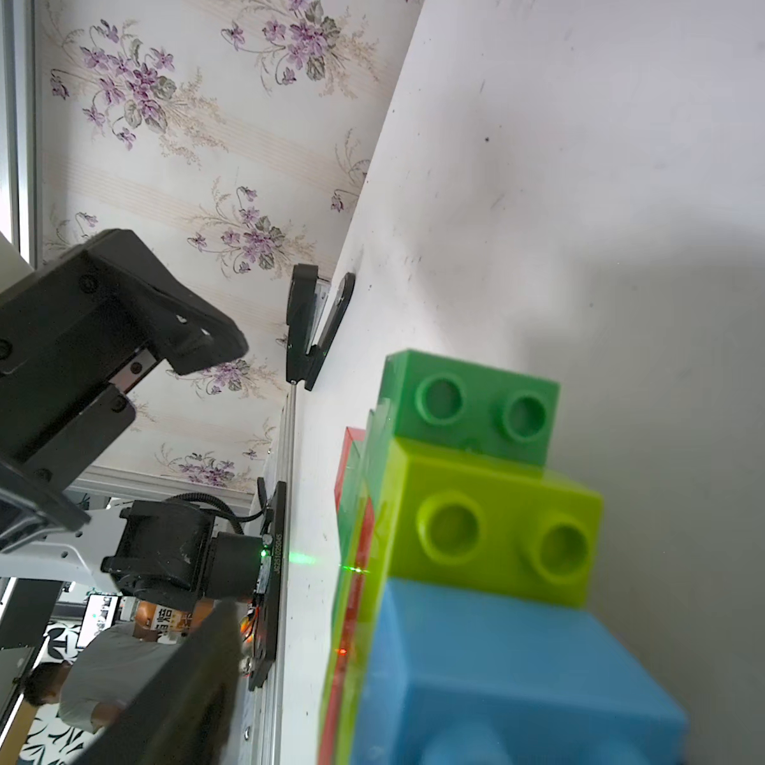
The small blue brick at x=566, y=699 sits 2.1 inches from the gripper's fingertips.
